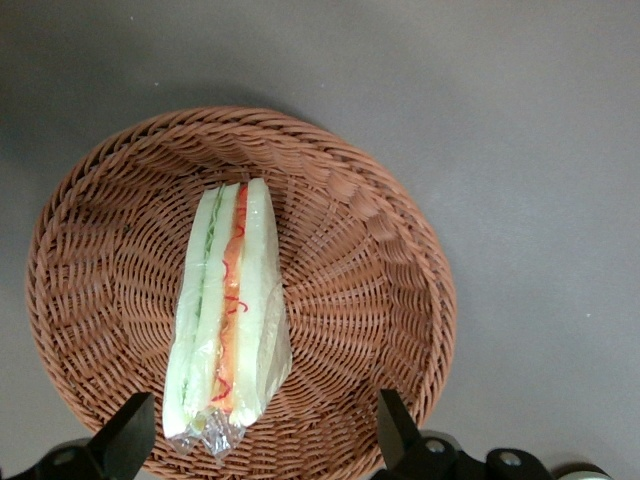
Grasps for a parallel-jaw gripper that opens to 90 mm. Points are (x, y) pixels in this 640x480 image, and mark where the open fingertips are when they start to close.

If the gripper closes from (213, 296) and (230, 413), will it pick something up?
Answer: No

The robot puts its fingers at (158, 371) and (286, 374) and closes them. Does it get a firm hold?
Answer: Yes

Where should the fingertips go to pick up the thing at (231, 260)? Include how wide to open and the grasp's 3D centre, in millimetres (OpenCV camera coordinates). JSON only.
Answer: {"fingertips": [[142, 361], [295, 339]], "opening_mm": 89, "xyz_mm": [-58, 58, 214]}

